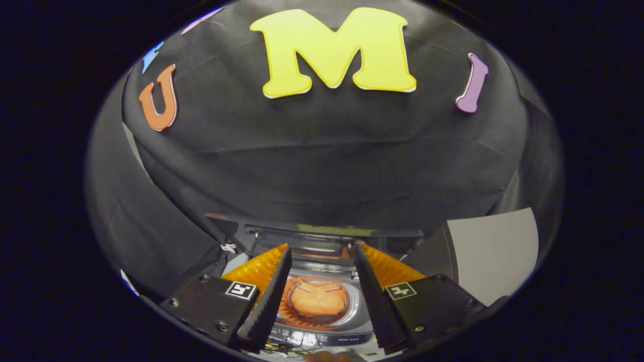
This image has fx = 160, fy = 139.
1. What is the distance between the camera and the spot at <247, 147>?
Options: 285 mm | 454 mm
454 mm
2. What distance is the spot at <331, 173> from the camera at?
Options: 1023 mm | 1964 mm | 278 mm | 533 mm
533 mm
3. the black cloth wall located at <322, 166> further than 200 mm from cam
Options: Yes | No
Yes
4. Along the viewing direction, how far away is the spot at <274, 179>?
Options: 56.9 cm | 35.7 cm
56.9 cm
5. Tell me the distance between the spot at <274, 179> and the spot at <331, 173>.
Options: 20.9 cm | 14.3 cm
20.9 cm
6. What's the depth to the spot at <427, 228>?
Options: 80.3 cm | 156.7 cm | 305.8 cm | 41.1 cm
80.3 cm
